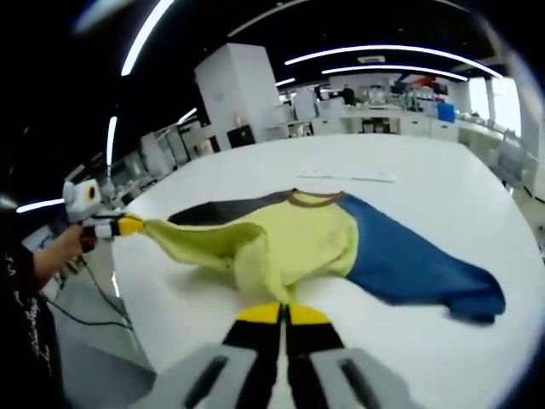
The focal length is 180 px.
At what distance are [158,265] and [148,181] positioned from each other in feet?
18.923

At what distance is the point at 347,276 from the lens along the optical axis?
0.723ft

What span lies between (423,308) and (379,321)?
6.1 centimetres

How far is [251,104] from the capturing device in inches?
93.20

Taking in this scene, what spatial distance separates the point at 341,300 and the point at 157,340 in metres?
0.286

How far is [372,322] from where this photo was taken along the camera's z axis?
0.521ft

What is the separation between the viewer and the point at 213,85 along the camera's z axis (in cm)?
228.3

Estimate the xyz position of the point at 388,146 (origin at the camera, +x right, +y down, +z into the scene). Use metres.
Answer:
(0.459, -0.320, 0.612)

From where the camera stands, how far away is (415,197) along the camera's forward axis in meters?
0.309

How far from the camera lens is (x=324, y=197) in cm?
39.5

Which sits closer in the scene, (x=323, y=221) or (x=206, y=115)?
(x=323, y=221)

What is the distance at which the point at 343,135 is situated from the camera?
0.901 meters

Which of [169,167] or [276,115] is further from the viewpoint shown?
[169,167]

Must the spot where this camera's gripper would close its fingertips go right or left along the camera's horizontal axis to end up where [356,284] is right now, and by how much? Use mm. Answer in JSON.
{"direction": "right", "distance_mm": 87}

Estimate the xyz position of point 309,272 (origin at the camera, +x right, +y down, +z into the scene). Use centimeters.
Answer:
(4.0, 7.0, 23.8)

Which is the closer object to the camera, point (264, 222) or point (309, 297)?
point (309, 297)

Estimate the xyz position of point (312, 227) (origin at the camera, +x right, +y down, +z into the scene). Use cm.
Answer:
(5.8, 1.2, 31.7)

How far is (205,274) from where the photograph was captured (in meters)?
0.292

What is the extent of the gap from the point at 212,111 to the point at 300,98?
164.7 cm

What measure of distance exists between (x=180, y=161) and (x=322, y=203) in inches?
253.86

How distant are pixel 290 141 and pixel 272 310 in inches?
43.62

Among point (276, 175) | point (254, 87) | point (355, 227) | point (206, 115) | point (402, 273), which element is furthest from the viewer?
point (206, 115)

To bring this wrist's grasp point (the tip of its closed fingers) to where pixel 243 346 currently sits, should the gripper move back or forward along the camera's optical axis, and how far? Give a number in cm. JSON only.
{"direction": "back", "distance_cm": 6.9}

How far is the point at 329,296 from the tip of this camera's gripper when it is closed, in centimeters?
10.1

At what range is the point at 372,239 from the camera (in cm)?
25.5

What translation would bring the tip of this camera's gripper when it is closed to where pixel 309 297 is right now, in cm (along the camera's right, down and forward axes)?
(2.6, 4.1, 8.4)

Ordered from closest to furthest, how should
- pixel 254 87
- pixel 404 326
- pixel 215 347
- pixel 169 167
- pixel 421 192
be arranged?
1. pixel 215 347
2. pixel 404 326
3. pixel 421 192
4. pixel 254 87
5. pixel 169 167
